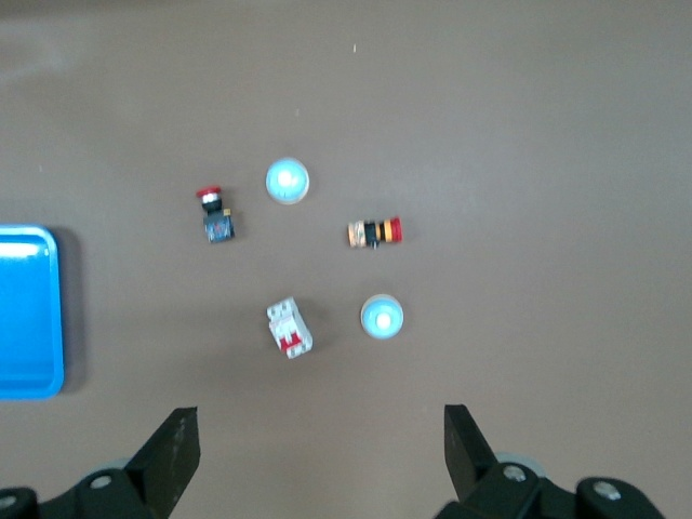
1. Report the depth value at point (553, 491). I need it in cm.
10.4 cm
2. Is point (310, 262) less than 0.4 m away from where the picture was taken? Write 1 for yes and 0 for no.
0
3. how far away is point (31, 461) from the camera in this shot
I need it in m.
0.670 m
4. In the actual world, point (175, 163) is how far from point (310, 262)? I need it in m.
0.255 m
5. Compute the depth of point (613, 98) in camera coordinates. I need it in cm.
61.7 cm
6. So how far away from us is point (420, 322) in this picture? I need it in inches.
25.4 in
